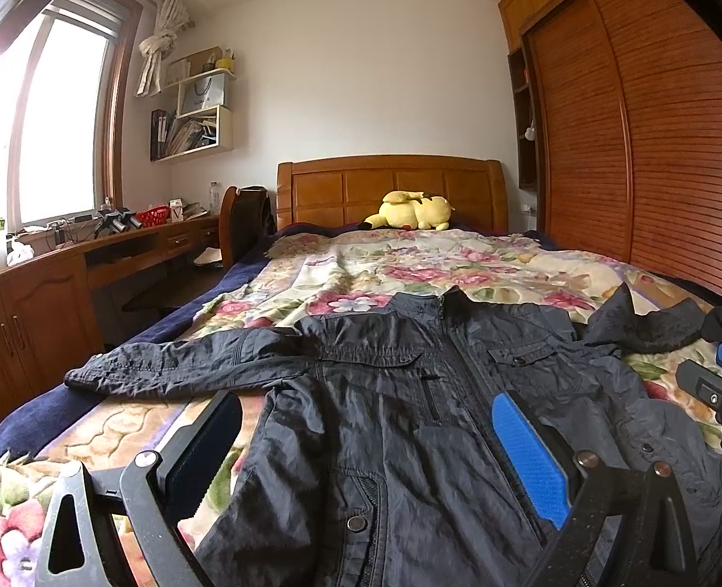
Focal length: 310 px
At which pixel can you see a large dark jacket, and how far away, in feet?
column 399, row 424, 1.0 feet

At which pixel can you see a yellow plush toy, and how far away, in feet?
column 414, row 212, 5.2 feet

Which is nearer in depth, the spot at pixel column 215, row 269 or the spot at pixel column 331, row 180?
spot at pixel column 215, row 269

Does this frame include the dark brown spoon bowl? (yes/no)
no

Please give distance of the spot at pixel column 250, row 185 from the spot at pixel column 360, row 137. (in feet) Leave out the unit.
2.5

